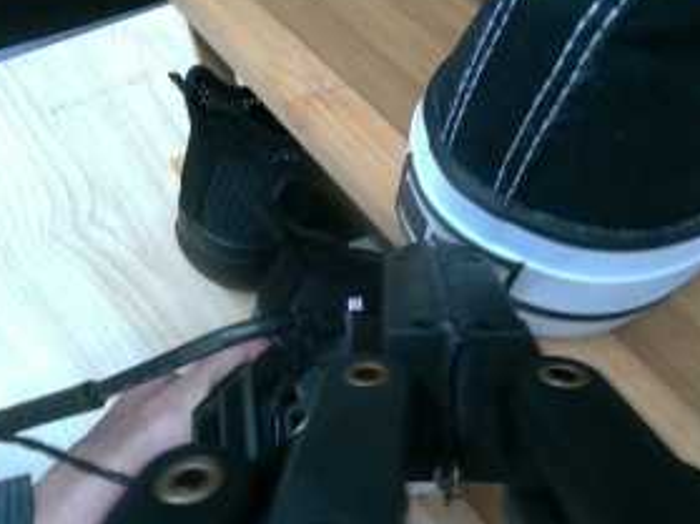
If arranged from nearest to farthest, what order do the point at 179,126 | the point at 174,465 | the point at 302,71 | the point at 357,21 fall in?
1. the point at 174,465
2. the point at 302,71
3. the point at 357,21
4. the point at 179,126

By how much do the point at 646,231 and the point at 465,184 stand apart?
0.116ft

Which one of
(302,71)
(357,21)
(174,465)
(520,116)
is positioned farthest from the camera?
(357,21)

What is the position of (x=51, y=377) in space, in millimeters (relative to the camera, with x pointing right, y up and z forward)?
(-165, -64, 310)

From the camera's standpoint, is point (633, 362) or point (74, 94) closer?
point (633, 362)

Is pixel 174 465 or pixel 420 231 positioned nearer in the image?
pixel 174 465

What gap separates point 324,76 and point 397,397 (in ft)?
0.388

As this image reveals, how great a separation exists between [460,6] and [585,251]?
0.125m

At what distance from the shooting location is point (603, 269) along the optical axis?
105 millimetres

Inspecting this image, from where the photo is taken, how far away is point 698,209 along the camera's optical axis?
0.096 metres

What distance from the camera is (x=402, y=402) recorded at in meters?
0.066

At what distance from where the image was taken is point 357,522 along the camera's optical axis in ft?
0.165

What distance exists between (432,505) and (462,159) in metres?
0.213

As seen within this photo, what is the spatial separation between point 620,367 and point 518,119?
5.8 cm

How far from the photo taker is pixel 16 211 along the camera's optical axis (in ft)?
1.227

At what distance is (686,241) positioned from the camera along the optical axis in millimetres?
101

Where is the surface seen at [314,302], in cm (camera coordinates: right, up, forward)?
(-1.3, -1.5, 20.9)

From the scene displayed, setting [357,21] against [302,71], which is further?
[357,21]

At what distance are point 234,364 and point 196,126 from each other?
118 mm

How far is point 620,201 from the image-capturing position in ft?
0.316

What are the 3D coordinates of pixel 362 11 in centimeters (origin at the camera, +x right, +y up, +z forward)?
(0.5, 8.6, 18.7)

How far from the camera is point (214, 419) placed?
0.194 metres

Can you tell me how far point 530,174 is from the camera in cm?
10.0
